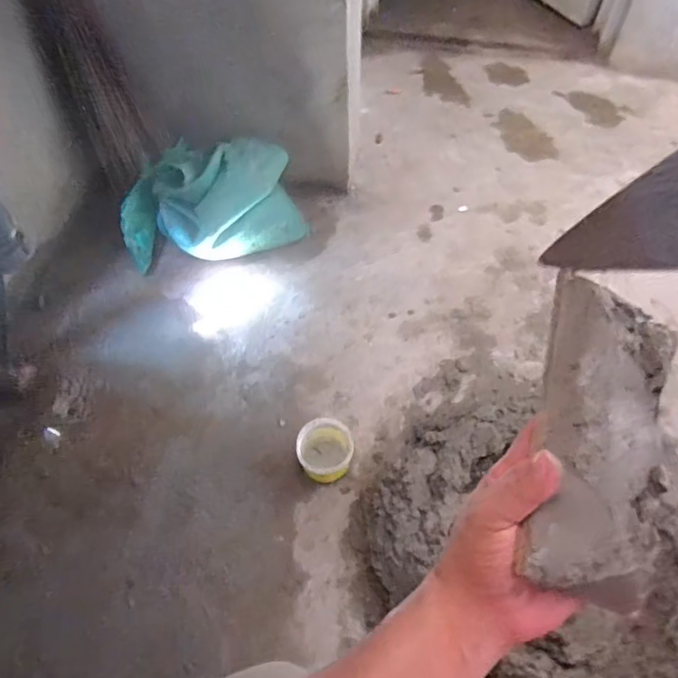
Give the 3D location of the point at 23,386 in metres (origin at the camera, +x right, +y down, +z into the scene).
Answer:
(-0.513, 0.077, 0.858)

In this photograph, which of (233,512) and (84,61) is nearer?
(233,512)

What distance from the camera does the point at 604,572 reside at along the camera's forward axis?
0.287 meters

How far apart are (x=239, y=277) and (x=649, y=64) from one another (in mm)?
1241

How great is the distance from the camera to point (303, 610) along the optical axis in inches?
26.86

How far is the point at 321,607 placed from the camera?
0.687 m

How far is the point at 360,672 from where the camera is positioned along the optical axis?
29.7 centimetres

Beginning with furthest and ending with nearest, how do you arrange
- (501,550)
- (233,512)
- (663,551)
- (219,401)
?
(219,401), (233,512), (663,551), (501,550)

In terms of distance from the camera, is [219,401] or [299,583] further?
[219,401]

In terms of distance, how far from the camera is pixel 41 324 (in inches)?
36.45

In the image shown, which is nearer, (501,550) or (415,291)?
(501,550)

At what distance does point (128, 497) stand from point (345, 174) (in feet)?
2.387

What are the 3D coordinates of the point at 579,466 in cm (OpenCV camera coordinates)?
(13.7, 7.3, 30.1)

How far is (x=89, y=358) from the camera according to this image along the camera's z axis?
3.004 feet

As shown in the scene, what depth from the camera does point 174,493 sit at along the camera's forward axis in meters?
0.785

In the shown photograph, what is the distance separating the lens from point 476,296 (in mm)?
970

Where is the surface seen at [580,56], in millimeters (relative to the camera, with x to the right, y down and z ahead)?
(668, -781, 1460)

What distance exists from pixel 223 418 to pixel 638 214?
66.5 cm

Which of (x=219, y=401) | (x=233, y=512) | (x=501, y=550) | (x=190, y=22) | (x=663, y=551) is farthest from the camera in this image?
(x=190, y=22)

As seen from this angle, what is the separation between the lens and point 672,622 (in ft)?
2.052

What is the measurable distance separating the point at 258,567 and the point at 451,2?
5.445ft

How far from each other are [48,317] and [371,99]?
3.005 feet

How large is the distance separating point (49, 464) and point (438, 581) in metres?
0.717
